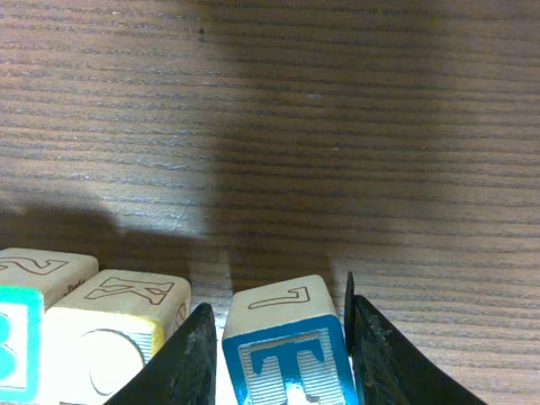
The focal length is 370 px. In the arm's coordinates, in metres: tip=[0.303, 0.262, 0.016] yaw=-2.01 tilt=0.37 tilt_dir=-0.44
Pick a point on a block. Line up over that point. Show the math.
Block: at (284, 343)
Where the gripper would land: (273, 335)
Offset right in the picture ≈ 0.002 m
Offset up in the picture ≈ 0.002 m
Picture right, in the arm's axes = (cos(yaw), sin(yaw)) = (cos(-2.01), sin(-2.01)) = (-0.425, -0.905)
Picture up, in the arm's axes = (-sin(yaw), cos(yaw)) = (0.905, -0.425)
Move = offset right · picture right + offset up · picture up = 0.002 · (-0.425, -0.905) + 0.002 · (0.905, -0.425) = (0.001, -0.003) m
Goal = tip + move = (0.303, 0.262) + (0.001, -0.003) = (0.304, 0.259) m
Length of the move = √(0.001² + (-0.003)²) = 0.003 m
Lined up before moving (within 0.02 m)? 0.003 < 0.02, so yes
